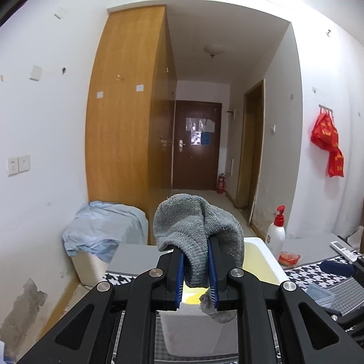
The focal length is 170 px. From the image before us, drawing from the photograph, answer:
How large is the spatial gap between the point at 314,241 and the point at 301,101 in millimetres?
1227

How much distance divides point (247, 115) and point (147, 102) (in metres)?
1.930

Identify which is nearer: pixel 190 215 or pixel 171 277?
pixel 171 277

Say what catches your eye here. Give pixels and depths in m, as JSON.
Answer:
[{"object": "blue-draped bin", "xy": [102, 238], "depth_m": 0.984}, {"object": "grey sock", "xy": [194, 224], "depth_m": 0.107}]

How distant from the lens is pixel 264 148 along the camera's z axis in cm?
191.6

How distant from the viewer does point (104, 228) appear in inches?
42.55

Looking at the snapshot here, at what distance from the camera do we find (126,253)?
0.495 metres

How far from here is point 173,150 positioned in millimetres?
3845

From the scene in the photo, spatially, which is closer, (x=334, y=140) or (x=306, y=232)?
(x=334, y=140)

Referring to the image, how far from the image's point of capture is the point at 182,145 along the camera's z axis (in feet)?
12.525

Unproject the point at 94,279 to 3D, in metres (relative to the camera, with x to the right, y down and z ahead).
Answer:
(-0.693, 0.729, 1.041)

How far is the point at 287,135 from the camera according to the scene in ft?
4.615

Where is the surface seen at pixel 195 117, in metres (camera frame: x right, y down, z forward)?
(0.285, -1.439, 3.679)

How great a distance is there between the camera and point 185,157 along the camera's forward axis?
387.7 cm

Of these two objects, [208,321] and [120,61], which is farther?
[120,61]

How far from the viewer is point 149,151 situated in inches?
55.53

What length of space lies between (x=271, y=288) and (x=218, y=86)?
165.28 inches

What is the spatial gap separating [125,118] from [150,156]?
387 millimetres
